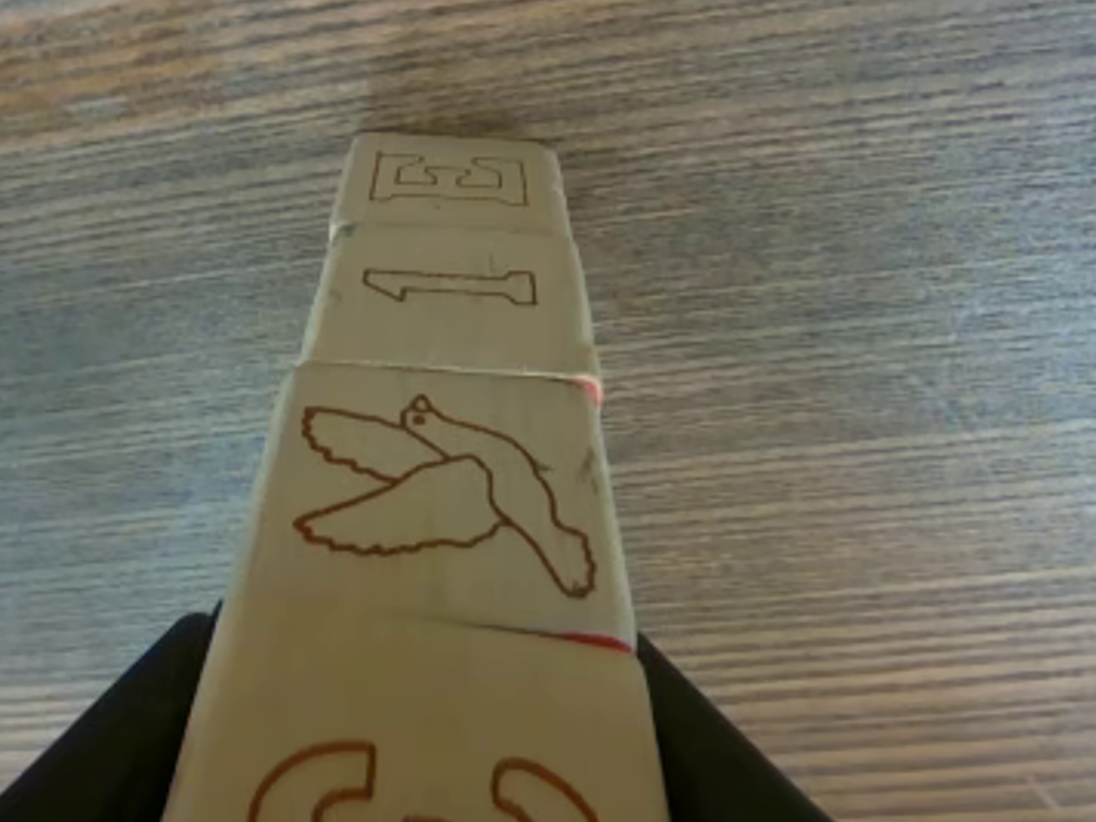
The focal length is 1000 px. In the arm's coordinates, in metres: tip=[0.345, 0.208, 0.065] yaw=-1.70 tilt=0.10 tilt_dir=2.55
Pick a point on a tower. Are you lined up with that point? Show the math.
Tower: pixel (447, 484)
Going straight down, the gripper lands at: (429, 281)
Offset right in the image: about 0.003 m
Offset up in the image: about 0.023 m (as if seen from straight overhead; perspective puts the point's pixel below the landing spot)
Image right, in the arm's axes = (cos(yaw), sin(yaw)) = (cos(-1.70), sin(-1.70)) = (-0.129, -0.992)
Image up, in the arm's axes = (-sin(yaw), cos(yaw)) = (0.992, -0.129)
Move = offset right * image right + offset up * image up = 0.003 * (-0.129, -0.992) + 0.023 * (0.992, -0.129) = (0.022, -0.006) m
Goal = tip + move = (0.345, 0.208) + (0.022, -0.006) = (0.367, 0.202) m
Length of the move = sqrt(0.022^2 + (-0.006)^2) = 0.023 m
Lined up (within 0.02 m)? 0.023 >= 0.02, so no
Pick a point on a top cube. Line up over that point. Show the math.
Top cube: pixel (417, 777)
Going straight down, the gripper lands at: (429, 281)
Offset right in the image: about 0.002 m
Offset up in the image: about 0.021 m (as if seen from straight overhead; perspective puts the point's pixel below the landing spot)
Image right, in the arm's axes = (cos(yaw), sin(yaw)) = (cos(-1.70), sin(-1.70)) = (-0.129, -0.992)
Image up, in the arm's axes = (-sin(yaw), cos(yaw)) = (0.992, -0.129)
Move = offset right * image right + offset up * image up = 0.002 * (-0.129, -0.992) + 0.021 * (0.992, -0.129) = (0.021, -0.005) m
Goal = tip + move = (0.345, 0.208) + (0.021, -0.005) = (0.366, 0.203) m
Length of the move = sqrt(0.021^2 + (-0.005)^2) = 0.022 m
Lined up to begin with (within 0.02 m)? 0.022 >= 0.02, so no
